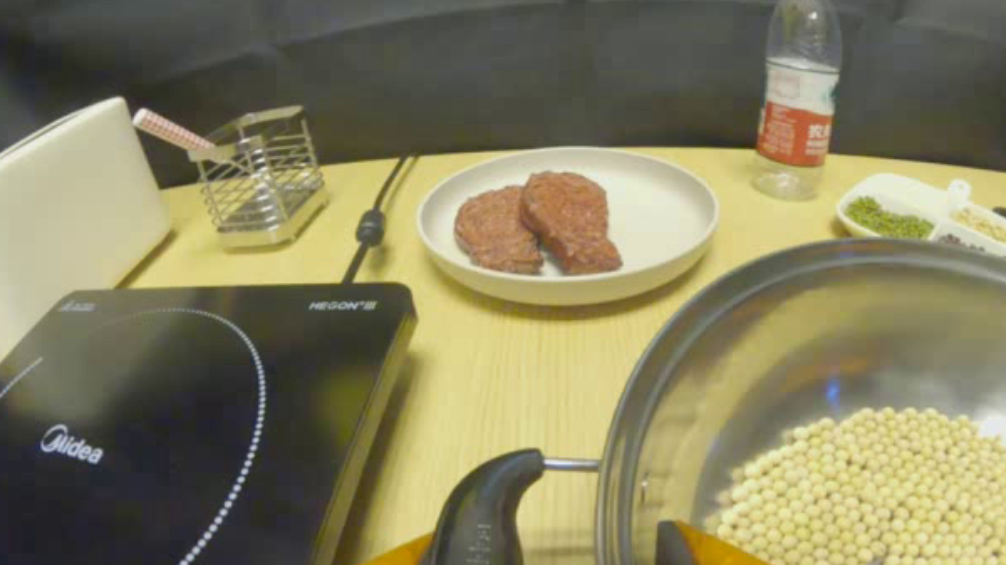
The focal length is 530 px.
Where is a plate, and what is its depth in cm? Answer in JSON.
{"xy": [659, 200], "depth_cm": 40.5}
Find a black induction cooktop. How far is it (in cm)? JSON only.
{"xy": [131, 502], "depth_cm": 14.6}
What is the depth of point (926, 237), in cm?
33.2
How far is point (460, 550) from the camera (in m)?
0.11
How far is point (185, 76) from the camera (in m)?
0.46
